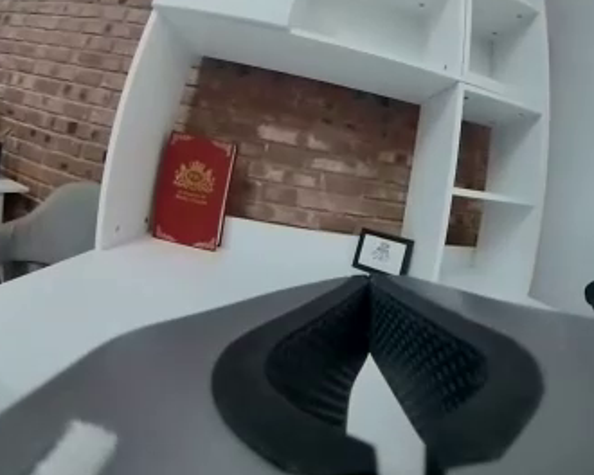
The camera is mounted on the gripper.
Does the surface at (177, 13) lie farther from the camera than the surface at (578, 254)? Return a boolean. False
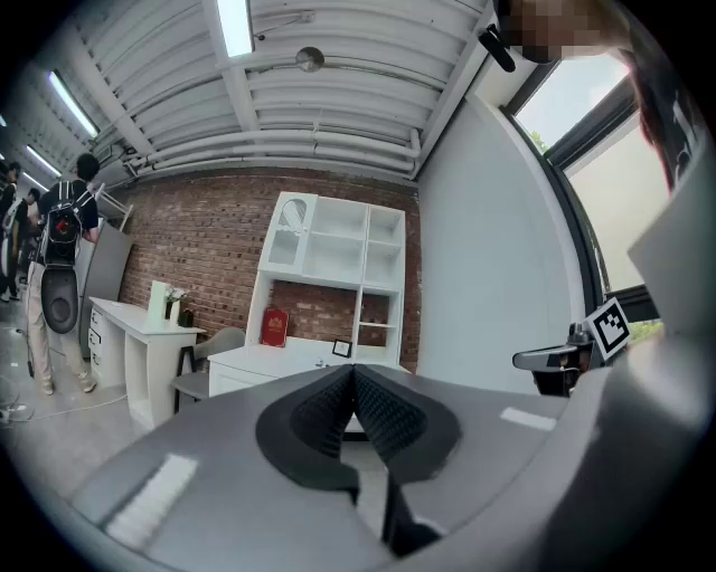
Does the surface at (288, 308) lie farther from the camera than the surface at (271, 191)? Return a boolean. False
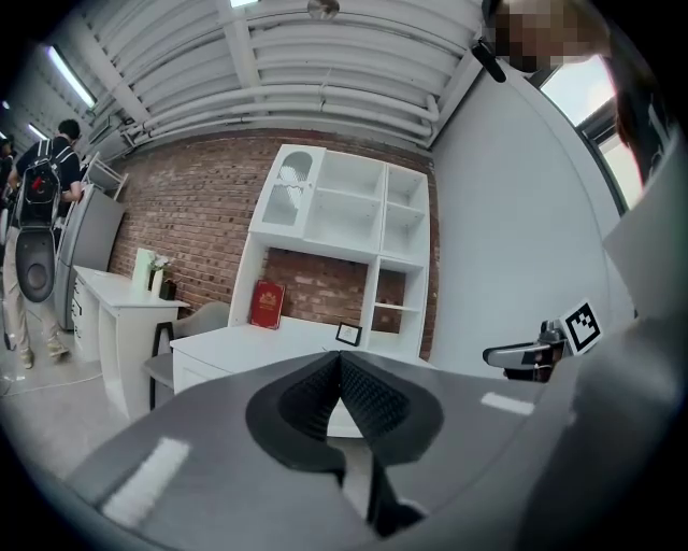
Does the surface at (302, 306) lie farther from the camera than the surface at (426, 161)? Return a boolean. False
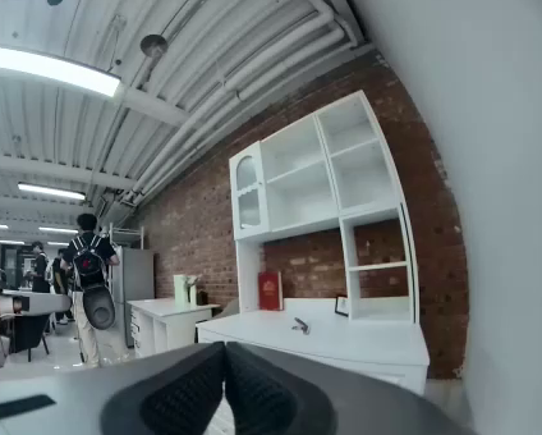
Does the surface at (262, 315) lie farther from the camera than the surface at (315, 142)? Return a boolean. False
